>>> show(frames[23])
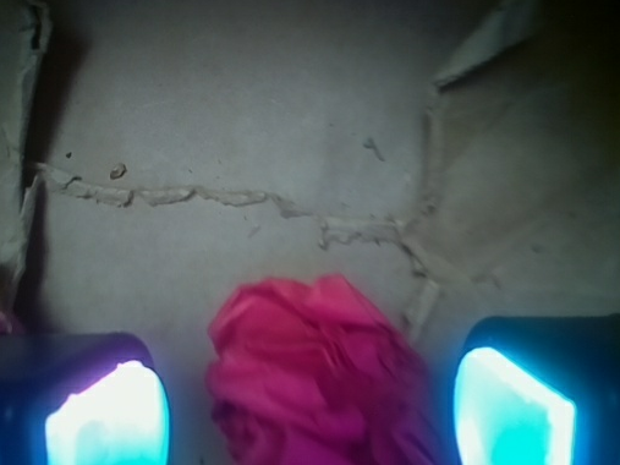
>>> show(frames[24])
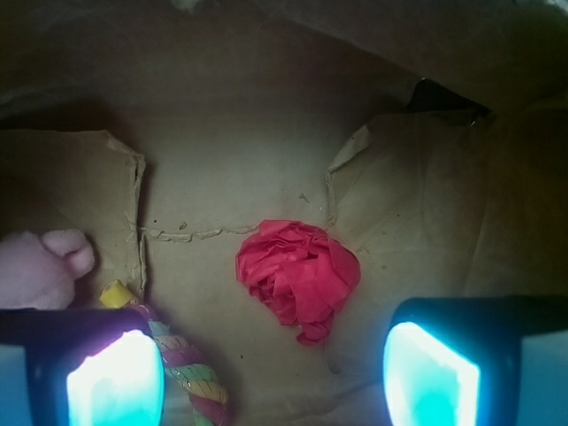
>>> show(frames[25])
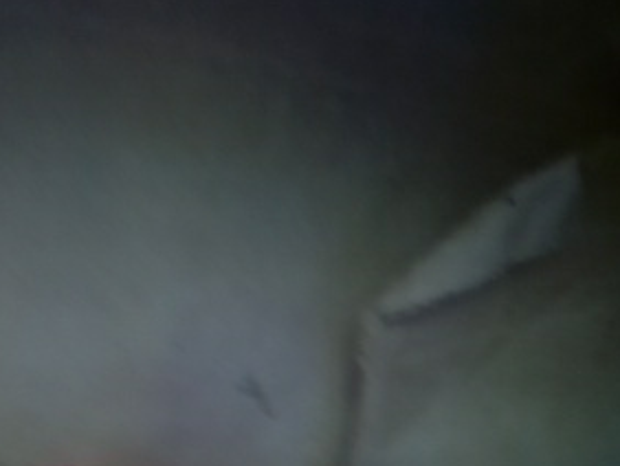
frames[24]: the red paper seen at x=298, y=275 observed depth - 5.5 inches
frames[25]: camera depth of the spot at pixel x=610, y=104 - 4.3 inches
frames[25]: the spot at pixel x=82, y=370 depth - 3.8 inches
